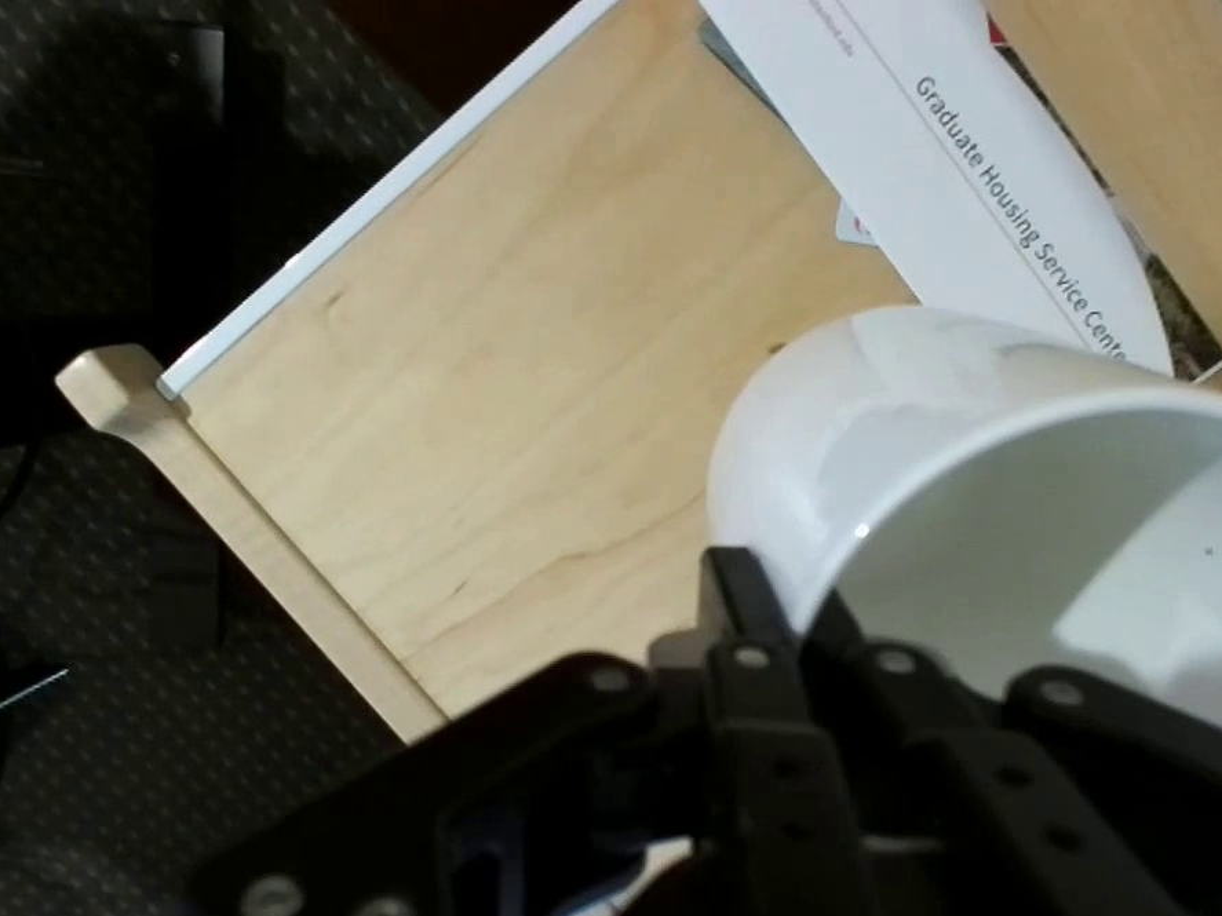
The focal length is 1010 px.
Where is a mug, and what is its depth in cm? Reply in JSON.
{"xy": [1104, 553], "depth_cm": 19.9}
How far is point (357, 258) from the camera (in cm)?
35.6
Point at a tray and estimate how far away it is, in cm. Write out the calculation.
Location: (484, 413)
Endpoints: (256, 576), (834, 193)
Span in the image = sqrt((834 - 256)^2 + (576 - 193)^2) = 693 px
Real span: about 24.9 cm
Distance = focal length * real span / span in the image = 1010 * 24.9 / 693 = 36.3 cm
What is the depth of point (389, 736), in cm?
117.0
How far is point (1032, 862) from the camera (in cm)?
8.6
